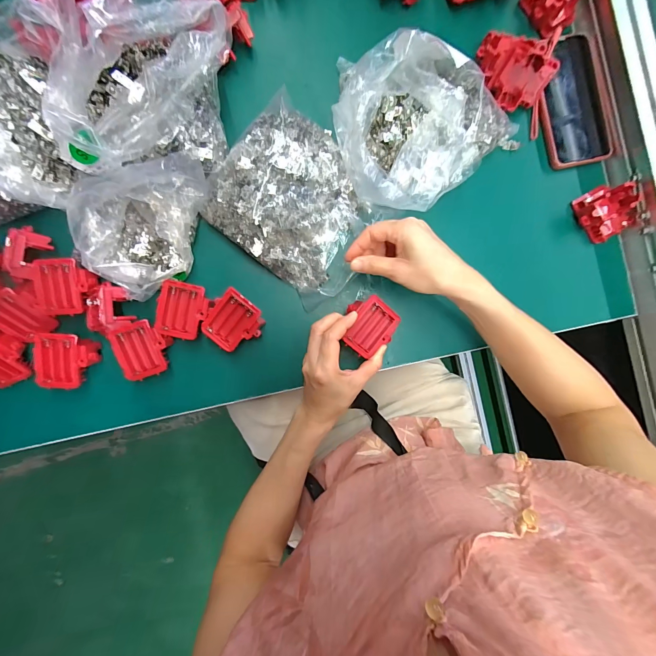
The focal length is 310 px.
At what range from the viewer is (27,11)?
1.033 ft

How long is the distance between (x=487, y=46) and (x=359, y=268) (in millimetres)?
332

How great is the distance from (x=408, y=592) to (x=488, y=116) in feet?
1.574

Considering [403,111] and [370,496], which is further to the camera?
[403,111]

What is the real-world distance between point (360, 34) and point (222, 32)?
8.18 inches

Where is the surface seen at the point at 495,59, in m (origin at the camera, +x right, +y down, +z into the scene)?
(0.210, -0.336, 0.391)

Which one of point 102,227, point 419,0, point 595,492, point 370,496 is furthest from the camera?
point 419,0

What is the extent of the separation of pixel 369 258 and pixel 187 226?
0.758 ft

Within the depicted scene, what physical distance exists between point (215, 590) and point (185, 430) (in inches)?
36.47

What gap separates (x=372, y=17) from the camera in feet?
1.370

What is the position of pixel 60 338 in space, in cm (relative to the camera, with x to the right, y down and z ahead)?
(-31.5, 1.2, 36.8)

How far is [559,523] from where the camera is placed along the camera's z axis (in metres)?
0.225

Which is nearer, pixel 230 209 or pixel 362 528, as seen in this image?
pixel 362 528

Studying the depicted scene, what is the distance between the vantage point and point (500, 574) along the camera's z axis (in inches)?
7.61

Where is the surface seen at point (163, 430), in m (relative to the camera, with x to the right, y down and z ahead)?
(-0.599, 0.373, 1.138)

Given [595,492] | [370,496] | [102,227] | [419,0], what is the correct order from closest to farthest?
[595,492] < [370,496] < [102,227] < [419,0]

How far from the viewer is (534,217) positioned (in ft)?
1.387

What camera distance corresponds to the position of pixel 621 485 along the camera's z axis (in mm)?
243

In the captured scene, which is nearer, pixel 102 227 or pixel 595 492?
pixel 595 492

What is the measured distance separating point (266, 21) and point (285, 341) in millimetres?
419

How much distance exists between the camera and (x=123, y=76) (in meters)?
0.339

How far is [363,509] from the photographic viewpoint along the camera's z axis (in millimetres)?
308

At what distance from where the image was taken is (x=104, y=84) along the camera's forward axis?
335 mm
